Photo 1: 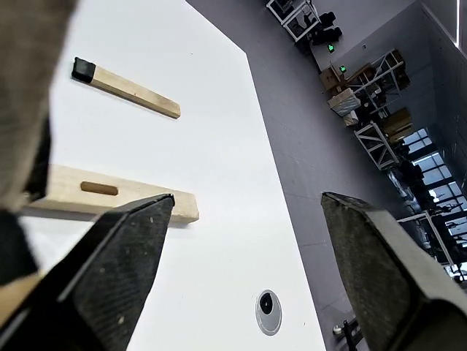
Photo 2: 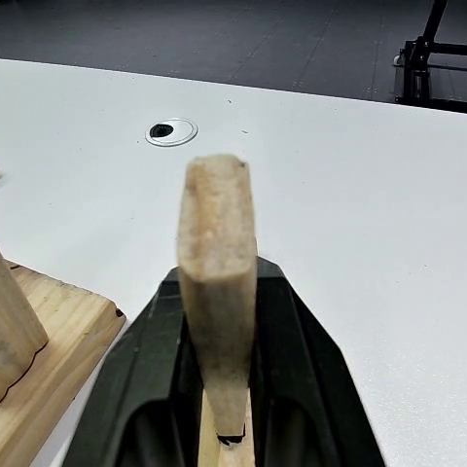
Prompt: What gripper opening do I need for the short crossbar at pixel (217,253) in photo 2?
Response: 1.4 centimeters.

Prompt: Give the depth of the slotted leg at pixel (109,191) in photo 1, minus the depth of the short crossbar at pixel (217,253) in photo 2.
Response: 16.0 centimeters.

